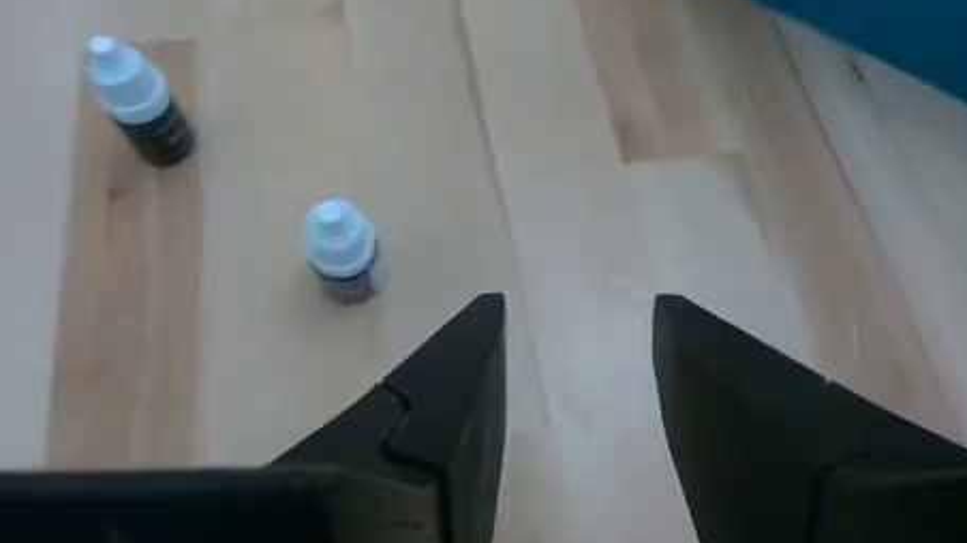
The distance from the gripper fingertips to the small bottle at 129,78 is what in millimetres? Approximately 148 millimeters.
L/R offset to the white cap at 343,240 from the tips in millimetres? 53 millimeters to the left to line up with the white cap at 343,240.
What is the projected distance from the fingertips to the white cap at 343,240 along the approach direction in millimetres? 64 millimeters from the fingertips.
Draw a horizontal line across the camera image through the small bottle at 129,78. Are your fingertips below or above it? The fingertips appear below the small bottle at 129,78 in the camera image.
